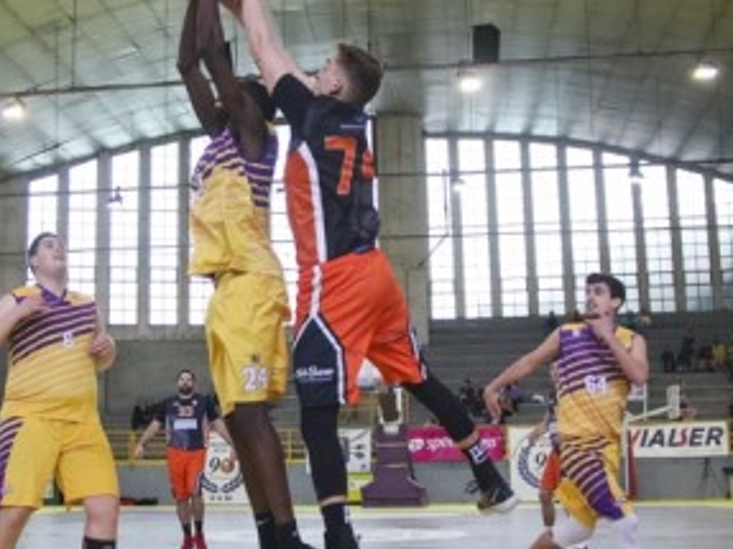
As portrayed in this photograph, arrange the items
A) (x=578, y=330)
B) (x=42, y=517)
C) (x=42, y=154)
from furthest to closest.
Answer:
(x=42, y=154)
(x=42, y=517)
(x=578, y=330)

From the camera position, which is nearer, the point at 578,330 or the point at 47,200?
the point at 578,330

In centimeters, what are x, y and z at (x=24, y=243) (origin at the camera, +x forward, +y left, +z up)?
(4261, 1193, 106)

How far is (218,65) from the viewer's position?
4945 millimetres

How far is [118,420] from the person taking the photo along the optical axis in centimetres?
4218

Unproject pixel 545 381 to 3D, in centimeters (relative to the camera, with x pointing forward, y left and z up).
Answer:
(4105, -570, -344)

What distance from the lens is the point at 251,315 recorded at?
16.2 ft

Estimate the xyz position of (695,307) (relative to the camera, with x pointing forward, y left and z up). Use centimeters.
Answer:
(4467, -1136, -113)

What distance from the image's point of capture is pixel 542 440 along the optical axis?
31599 mm

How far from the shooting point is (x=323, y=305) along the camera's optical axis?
4970mm

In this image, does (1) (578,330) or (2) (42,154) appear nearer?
(1) (578,330)

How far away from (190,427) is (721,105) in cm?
2731

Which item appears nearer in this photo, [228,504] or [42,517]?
[42,517]

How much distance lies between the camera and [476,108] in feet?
137

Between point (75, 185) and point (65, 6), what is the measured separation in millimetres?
12988

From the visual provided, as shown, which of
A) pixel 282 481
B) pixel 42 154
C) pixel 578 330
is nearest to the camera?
pixel 282 481

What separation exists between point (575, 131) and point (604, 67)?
7.07m

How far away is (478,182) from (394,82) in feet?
19.5

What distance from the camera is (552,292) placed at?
44.1 metres

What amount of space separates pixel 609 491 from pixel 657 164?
38245mm

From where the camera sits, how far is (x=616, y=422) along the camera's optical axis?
767cm

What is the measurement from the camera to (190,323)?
139 ft

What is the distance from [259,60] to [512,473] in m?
27.5
